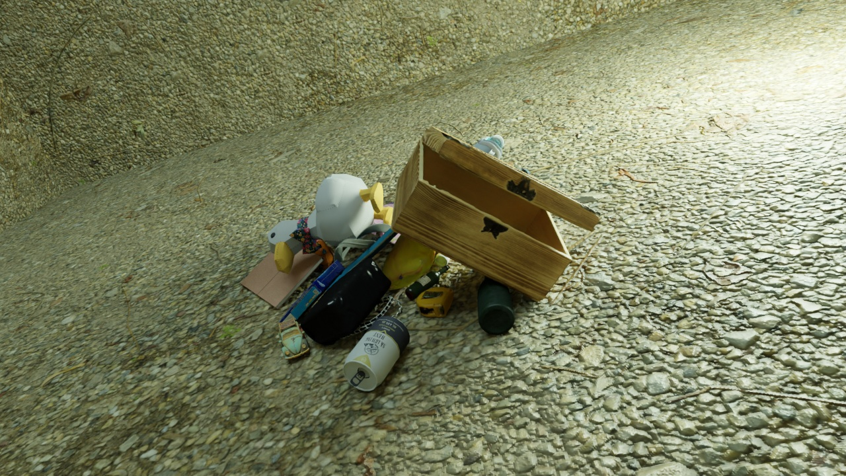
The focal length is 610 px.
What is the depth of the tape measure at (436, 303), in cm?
104.9
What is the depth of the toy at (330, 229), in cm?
126.0
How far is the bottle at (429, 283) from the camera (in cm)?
112.3
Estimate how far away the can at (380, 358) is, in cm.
92.3
